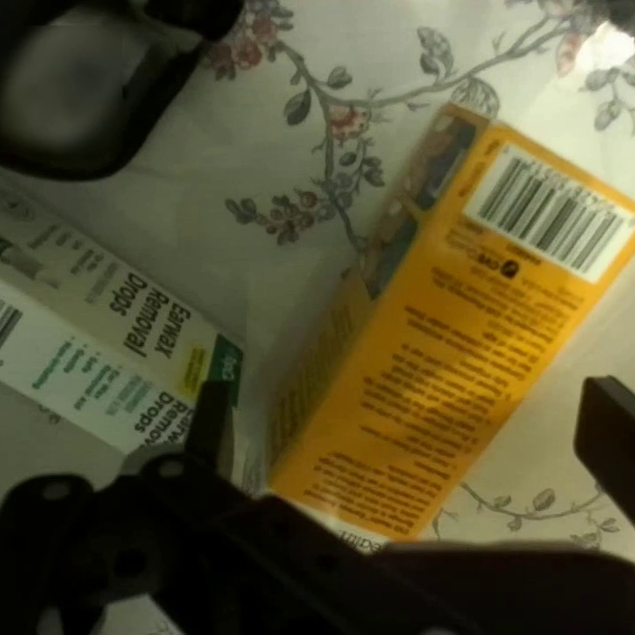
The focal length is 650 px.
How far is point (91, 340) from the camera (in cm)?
16.1
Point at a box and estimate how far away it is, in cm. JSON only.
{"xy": [508, 236], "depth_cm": 15.2}
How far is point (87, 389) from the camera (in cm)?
16.7
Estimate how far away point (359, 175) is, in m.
0.19
